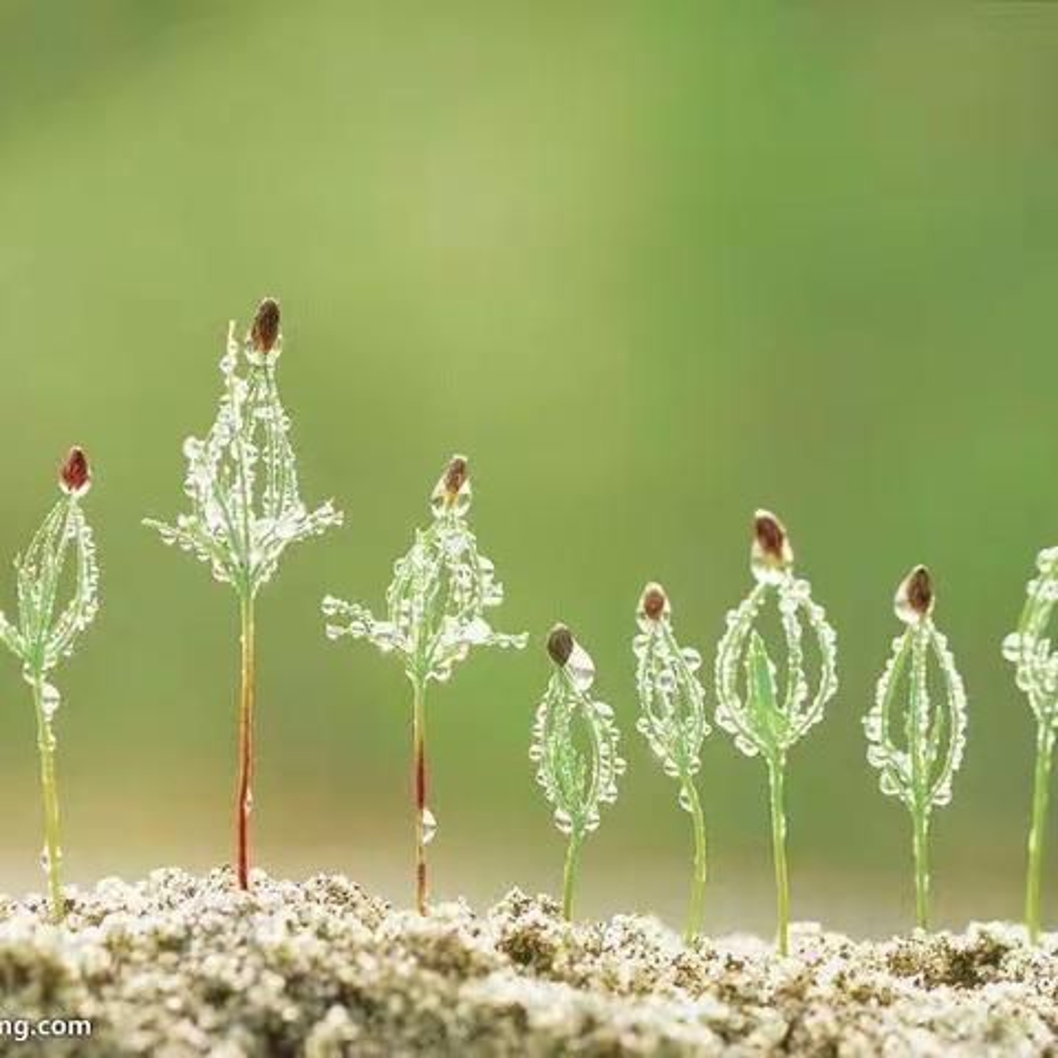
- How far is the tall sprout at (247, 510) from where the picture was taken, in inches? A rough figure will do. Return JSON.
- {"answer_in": 13}
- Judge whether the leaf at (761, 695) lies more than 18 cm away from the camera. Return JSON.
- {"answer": true}
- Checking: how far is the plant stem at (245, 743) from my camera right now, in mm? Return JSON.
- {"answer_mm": 319}
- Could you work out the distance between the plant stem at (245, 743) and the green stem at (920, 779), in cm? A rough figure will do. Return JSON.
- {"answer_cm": 8}
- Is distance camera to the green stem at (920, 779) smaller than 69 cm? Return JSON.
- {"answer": true}
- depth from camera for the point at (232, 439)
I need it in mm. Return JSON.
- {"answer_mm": 320}
